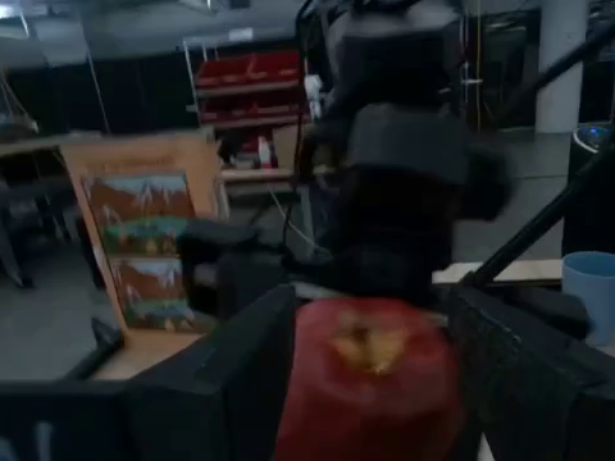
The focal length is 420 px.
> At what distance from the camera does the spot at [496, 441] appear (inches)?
3.1 in.
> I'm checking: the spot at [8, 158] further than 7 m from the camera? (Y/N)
N.
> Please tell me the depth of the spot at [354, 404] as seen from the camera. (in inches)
5.0 in.
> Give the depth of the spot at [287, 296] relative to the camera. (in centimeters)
9.8 cm.
